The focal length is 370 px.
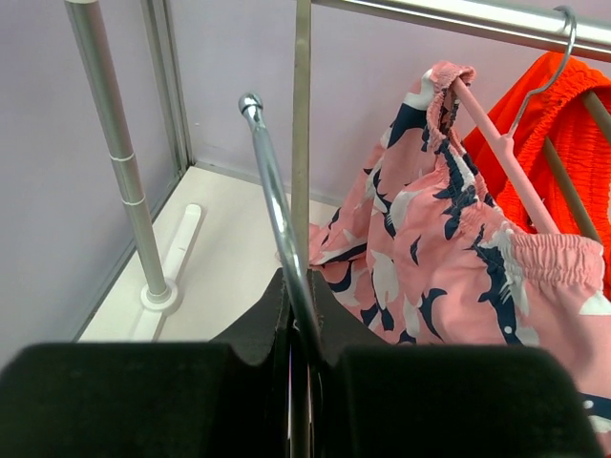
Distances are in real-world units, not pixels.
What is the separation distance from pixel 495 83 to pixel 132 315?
0.631 meters

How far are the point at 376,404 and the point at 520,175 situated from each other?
25.8cm

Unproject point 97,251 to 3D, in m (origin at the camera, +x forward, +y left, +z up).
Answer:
(0.579, 0.328, -0.030)

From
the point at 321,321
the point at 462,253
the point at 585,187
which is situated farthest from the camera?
the point at 585,187

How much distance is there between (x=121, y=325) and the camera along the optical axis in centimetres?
55.5

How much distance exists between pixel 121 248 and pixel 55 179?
20.2cm

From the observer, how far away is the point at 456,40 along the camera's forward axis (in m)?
0.486

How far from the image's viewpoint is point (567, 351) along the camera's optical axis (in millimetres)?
187

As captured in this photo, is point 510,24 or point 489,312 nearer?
point 510,24

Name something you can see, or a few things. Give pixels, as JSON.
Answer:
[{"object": "pink hanger", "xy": [504, 154]}]

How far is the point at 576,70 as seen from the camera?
1.062 feet

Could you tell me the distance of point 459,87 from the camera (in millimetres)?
321

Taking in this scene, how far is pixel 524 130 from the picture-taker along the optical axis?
376 millimetres

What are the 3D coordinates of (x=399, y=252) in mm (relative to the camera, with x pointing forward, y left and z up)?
(363, -90, -19)

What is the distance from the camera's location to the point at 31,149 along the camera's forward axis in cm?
40.6

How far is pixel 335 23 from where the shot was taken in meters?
0.506

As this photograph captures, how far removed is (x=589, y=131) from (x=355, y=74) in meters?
0.321

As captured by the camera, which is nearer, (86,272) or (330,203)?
(86,272)
